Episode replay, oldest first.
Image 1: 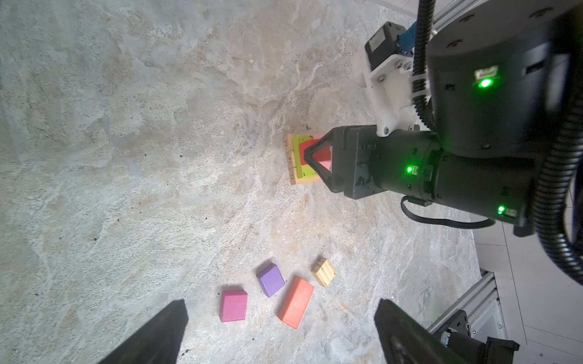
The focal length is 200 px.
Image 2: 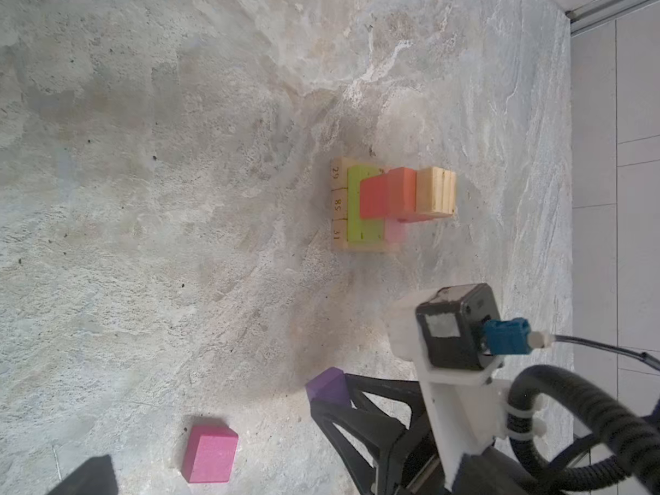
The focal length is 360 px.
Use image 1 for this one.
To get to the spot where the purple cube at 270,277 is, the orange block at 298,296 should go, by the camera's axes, 4.0cm left, 3.3cm up and 1.7cm back.
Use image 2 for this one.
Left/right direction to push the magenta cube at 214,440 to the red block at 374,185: right.
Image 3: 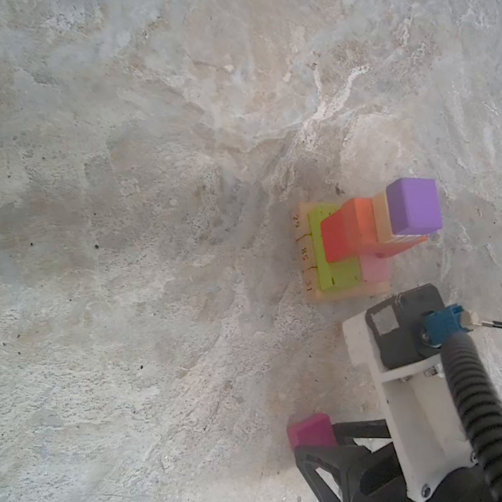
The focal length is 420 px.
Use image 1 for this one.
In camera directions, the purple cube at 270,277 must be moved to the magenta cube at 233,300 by 4.4cm left, 1.6cm down and 2.6cm back.
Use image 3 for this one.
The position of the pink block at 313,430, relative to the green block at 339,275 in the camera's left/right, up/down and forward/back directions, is 2.1cm left, 10.8cm down and 1.1cm back.
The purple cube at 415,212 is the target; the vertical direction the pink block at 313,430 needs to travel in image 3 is up.
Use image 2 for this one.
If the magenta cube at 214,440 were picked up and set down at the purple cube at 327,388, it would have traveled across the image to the right.
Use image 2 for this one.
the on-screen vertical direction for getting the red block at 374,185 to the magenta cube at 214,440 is down
